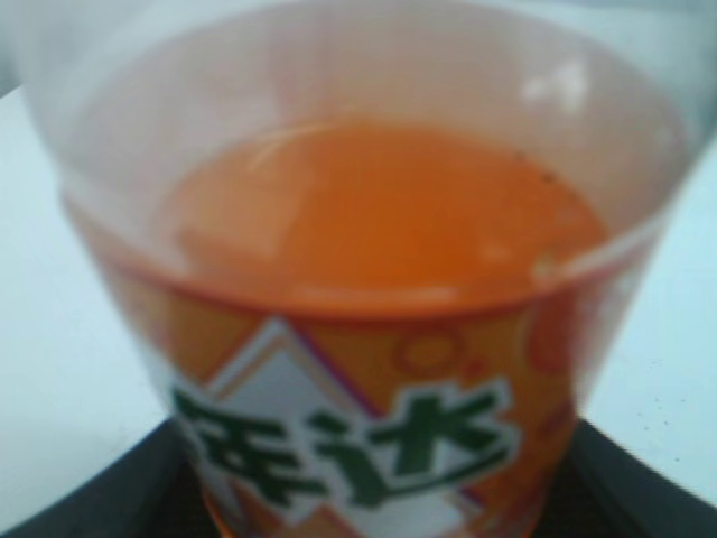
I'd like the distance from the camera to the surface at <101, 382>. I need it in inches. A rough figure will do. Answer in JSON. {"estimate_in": 9}
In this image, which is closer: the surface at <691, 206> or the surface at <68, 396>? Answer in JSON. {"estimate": "surface at <68, 396>"}
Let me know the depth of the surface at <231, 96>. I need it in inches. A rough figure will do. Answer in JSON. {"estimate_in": 14}
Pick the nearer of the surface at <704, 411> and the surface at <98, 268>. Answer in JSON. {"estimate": "surface at <704, 411>"}
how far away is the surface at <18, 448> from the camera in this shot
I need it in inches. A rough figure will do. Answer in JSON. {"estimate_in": 8}
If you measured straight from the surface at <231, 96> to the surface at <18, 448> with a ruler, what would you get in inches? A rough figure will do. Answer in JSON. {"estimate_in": 9}
